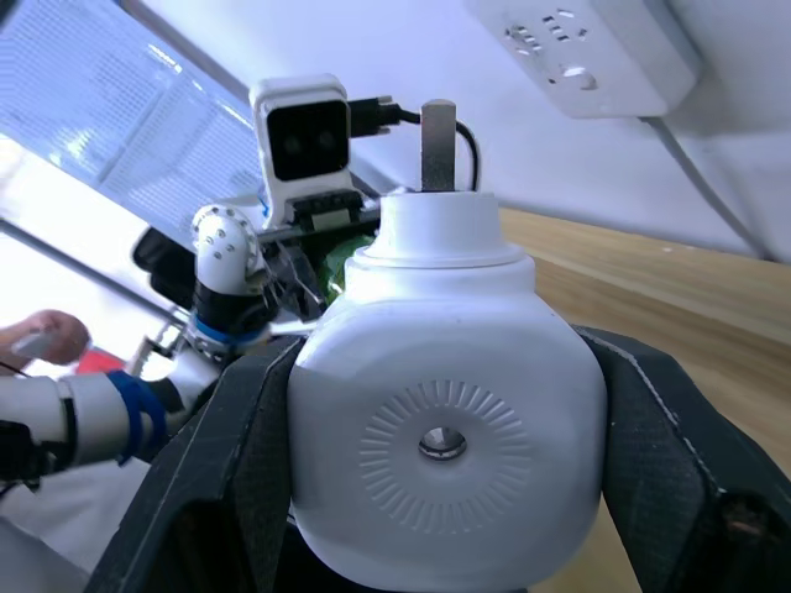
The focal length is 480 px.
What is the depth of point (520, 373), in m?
0.079
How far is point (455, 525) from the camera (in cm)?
8.5
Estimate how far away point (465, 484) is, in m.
0.084
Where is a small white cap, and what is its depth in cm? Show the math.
Pixel: (443, 229)
Edges: (440, 193), (440, 267)
Apparent size = 267 - 193 = 74 px
Physical size ≈ 1.3 cm
Distance = focal length * physical size / apparent size = 480 * 1.3 / 74 = 8.4 cm
